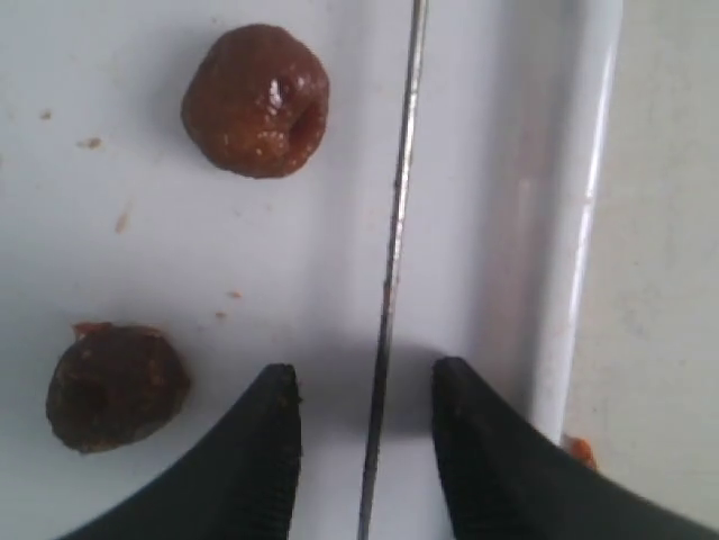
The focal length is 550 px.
how far ahead along the gripper direction is the tray seen at <126, 230>
about 2.3 cm
how much do we translate the arm in the plane at right angles to the fingers to target the thin grey metal skewer seen at <375, 422>
0.3 cm right, 1.0 cm down
Estimate the sideways and vertical offset of the tray seen at <126, 230> from the gripper's line of sight.
5.5 cm left, 3.2 cm up
